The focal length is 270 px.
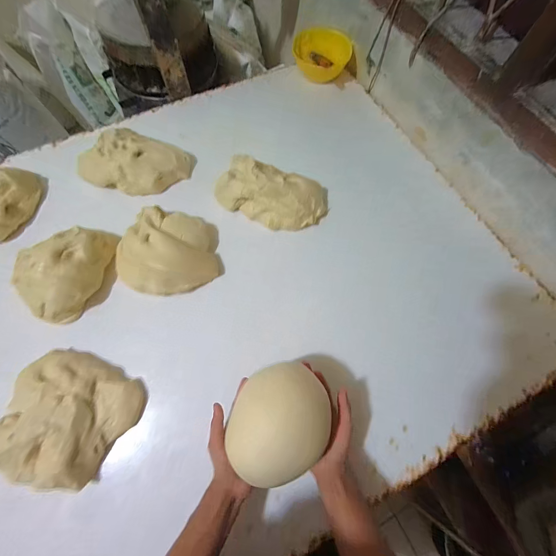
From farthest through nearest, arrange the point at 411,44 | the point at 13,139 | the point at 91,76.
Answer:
1. the point at 91,76
2. the point at 13,139
3. the point at 411,44

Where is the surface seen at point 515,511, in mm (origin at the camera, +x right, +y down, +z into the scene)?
(432, 426, 496)

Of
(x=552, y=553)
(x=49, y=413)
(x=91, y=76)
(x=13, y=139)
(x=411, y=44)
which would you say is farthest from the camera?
(x=91, y=76)

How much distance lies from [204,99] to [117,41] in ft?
0.775

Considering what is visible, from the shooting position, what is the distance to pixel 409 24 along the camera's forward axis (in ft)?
1.919

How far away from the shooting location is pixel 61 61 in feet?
3.736

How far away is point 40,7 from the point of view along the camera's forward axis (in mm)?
1131

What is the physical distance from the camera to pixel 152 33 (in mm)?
610

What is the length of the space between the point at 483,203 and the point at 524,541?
25.35 inches

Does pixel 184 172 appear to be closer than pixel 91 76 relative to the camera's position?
Yes

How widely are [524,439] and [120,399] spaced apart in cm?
75.8

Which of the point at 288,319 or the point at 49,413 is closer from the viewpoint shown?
the point at 49,413

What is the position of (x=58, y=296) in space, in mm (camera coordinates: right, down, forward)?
(-394, 34, 488)

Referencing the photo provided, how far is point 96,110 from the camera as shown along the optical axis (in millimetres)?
1368

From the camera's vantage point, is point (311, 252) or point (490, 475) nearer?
point (490, 475)

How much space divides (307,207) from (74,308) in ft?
1.627

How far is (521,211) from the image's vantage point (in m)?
0.543

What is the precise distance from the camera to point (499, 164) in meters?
0.541

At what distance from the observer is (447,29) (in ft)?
1.735

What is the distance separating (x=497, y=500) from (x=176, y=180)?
926 millimetres

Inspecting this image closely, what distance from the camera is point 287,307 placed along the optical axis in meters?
0.806

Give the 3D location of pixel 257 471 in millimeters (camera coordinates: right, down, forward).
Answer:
(-27, 255, 358)

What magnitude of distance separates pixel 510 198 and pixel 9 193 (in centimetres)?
103.5
